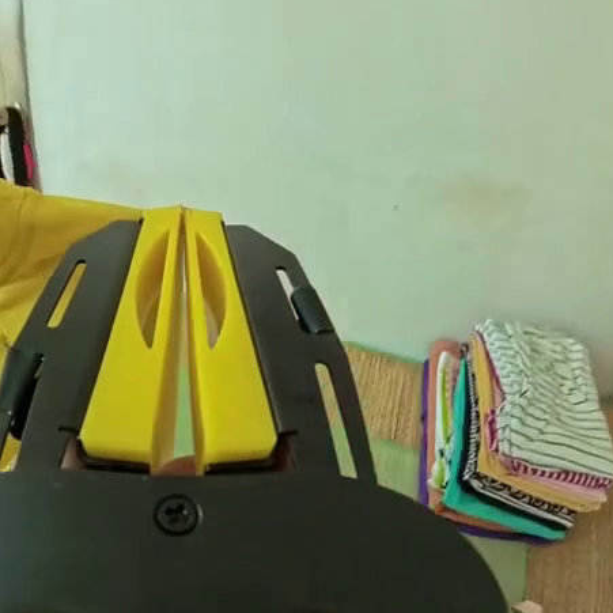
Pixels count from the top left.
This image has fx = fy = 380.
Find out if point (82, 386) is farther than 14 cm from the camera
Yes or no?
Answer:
no
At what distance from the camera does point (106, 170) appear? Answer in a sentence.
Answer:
Along the camera's viewing axis, point (106, 170) is 91.7 cm out.
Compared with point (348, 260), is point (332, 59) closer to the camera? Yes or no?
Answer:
yes
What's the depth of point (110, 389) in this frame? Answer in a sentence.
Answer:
From where the picture was taken, point (110, 389) is about 6.4 cm away.
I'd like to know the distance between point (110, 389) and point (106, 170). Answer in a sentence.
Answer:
The straight-line distance between point (110, 389) and point (106, 170) is 107.1 cm.
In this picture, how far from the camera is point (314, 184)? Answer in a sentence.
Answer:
Point (314, 184) lies at roughly 83.6 cm from the camera.
